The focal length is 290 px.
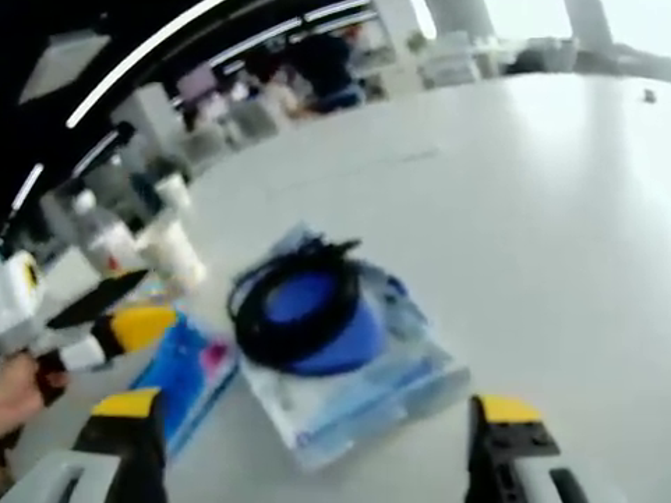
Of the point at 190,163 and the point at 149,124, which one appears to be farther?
the point at 149,124

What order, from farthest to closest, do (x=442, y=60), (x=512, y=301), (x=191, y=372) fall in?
(x=442, y=60) → (x=191, y=372) → (x=512, y=301)

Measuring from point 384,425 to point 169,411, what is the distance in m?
0.17

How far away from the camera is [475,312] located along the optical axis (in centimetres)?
18.1

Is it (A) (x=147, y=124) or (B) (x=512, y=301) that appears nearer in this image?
(B) (x=512, y=301)

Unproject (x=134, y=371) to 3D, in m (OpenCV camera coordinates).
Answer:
(-0.211, 0.126, 0.243)

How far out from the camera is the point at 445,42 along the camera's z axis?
2.29 meters

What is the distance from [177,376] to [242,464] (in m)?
0.10

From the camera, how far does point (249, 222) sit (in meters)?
0.43

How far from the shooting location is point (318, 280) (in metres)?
0.24

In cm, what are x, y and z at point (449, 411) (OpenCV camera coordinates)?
(6.4, 8.5, 13.6)

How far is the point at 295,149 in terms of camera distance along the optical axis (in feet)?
2.29

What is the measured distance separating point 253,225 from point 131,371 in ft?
0.85

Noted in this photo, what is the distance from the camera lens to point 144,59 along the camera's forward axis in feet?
11.59

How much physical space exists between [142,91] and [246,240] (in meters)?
5.32

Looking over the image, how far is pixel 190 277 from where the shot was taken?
13.05 inches

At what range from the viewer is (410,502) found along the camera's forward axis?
102 mm
